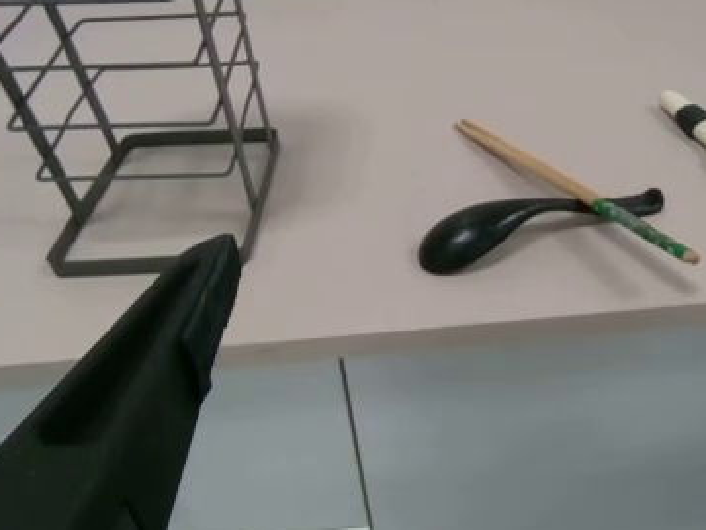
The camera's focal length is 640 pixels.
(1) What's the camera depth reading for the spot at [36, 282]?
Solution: 0.414 meters
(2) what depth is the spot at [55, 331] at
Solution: 0.377 meters
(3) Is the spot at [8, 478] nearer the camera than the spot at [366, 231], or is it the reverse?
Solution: the spot at [8, 478]
